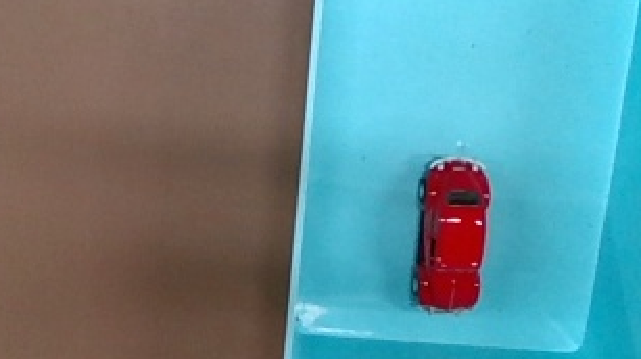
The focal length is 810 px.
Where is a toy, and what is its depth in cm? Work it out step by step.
Location: (456, 188)
Edges: (446, 310), (456, 156)
Span in the image = sqrt((456 - 446)^2 + (310 - 156)^2) = 154 px
Physical span ≈ 10.7 cm
Depth = focal length * physical span / span in the image = 810 * 10.7 / 154 = 56.3 cm
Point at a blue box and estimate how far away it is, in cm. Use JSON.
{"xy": [543, 38], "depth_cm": 56.0}
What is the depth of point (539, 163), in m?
0.58
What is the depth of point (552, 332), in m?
0.60
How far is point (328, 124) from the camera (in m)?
0.57
